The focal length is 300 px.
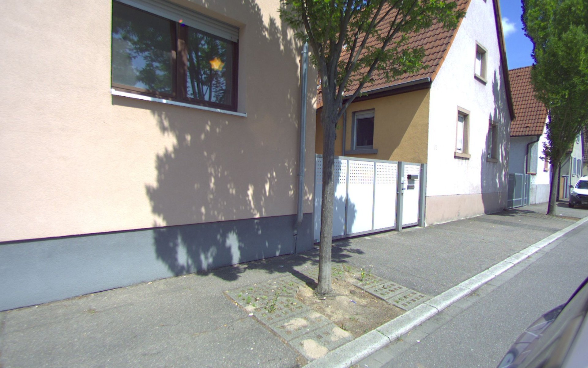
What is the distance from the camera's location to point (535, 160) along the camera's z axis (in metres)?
17.9

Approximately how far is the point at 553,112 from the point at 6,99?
49.2ft

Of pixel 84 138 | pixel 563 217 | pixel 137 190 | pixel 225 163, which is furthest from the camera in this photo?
pixel 563 217

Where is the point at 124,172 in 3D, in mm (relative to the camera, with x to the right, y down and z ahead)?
(-1939, -94, 3553)

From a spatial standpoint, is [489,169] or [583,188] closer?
[489,169]

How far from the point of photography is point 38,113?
3018mm

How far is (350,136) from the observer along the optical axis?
1079cm

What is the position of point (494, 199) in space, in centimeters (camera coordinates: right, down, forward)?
(849, 74, 1261)

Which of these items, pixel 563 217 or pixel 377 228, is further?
pixel 563 217

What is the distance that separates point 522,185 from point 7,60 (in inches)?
768

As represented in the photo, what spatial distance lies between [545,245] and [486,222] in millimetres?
2679

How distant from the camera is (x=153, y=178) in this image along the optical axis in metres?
3.76

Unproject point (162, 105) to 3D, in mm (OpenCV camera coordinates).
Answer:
(-1597, -908, 3805)

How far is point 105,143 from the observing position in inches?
134

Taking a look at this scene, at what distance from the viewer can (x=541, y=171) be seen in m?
17.9

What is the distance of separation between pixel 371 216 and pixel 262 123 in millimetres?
3731

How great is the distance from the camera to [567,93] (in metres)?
9.79

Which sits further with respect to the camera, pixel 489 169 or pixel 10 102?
pixel 489 169

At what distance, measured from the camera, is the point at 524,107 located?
19171 millimetres

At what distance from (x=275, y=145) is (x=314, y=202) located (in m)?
1.44

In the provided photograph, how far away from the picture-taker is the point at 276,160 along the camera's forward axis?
5.00 m

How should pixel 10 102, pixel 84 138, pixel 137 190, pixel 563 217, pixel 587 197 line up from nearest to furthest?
pixel 10 102 → pixel 84 138 → pixel 137 190 → pixel 563 217 → pixel 587 197

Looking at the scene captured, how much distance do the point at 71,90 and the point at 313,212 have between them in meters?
4.02
